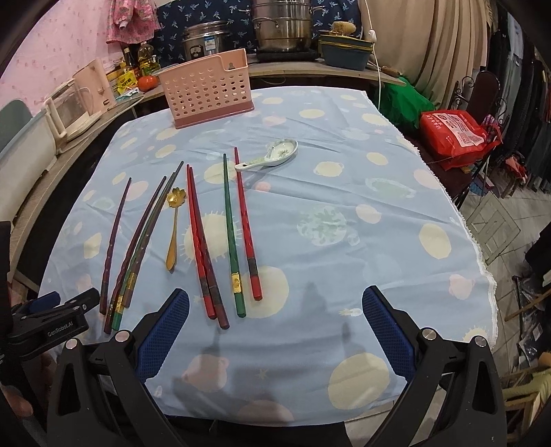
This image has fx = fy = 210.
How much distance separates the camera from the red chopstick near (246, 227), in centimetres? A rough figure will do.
Around 22 centimetres.
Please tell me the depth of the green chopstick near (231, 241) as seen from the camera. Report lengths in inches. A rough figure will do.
Around 8 inches.
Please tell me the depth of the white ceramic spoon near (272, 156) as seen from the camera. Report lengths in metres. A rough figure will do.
Around 0.29 metres.
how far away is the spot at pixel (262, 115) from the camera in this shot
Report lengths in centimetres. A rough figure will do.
Around 39 centimetres.
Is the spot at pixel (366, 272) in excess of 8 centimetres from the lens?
Yes.
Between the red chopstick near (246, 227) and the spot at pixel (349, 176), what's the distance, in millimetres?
Around 149 millimetres.
